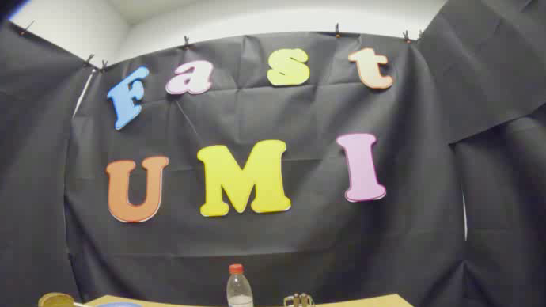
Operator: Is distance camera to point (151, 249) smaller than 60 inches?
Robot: Yes.
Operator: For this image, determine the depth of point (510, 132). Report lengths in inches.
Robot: 21.6
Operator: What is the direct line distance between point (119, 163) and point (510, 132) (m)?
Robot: 1.536
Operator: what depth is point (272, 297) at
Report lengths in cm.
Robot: 81.3
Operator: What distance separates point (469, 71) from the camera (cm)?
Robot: 74.5
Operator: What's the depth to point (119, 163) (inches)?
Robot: 40.3
